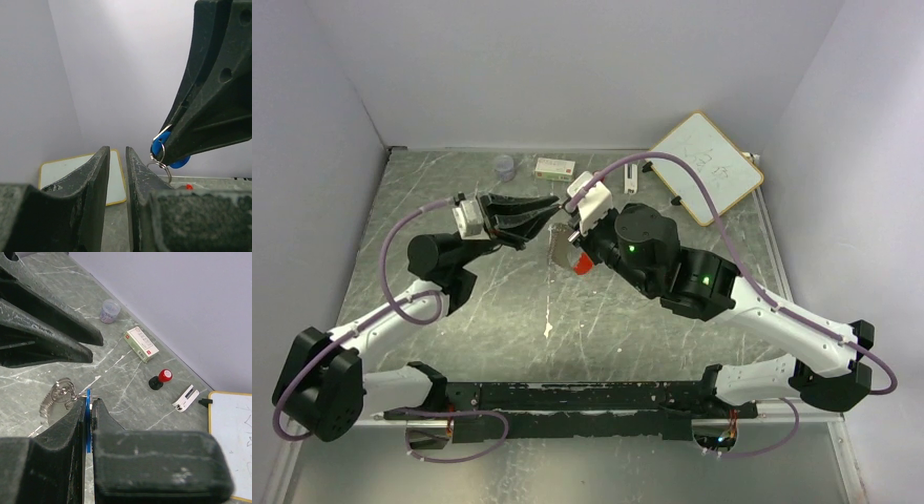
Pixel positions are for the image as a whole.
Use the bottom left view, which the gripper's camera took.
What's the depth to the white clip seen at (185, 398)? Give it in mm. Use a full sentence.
Seen from the camera, the white clip seen at (185, 398) lies at a depth of 625mm.
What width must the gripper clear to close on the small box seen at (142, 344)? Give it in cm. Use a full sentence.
In reality, the small box seen at (142, 344) is 5.9cm wide.
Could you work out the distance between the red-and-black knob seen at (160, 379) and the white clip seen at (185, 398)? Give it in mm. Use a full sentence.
Taking depth into account, the red-and-black knob seen at (160, 379) and the white clip seen at (185, 398) are 107mm apart.
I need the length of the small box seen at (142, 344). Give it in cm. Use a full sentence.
The longest measurement of the small box seen at (142, 344) is around 11.3cm.
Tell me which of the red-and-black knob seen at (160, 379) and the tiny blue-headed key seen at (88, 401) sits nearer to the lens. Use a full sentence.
Between the red-and-black knob seen at (160, 379) and the tiny blue-headed key seen at (88, 401), the one more in the foreground is the tiny blue-headed key.
